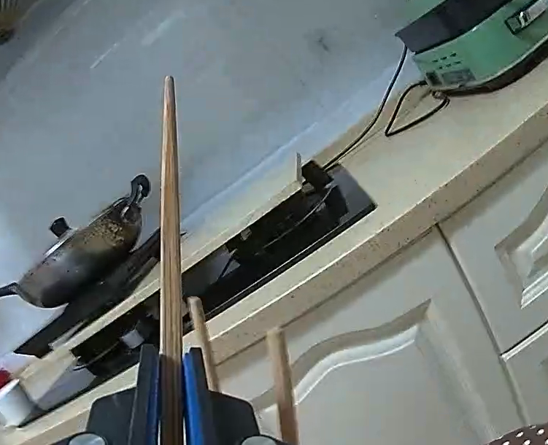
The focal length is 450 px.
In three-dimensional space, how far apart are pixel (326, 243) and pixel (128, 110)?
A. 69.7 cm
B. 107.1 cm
A.
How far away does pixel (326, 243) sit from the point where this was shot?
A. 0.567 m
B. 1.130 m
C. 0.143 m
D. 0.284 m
A.
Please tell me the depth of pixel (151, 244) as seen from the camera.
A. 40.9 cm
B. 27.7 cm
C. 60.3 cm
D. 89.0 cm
D.
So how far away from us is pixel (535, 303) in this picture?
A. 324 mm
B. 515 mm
B.
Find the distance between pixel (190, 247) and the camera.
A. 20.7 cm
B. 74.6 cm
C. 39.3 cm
B.
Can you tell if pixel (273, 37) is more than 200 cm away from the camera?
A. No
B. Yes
A.
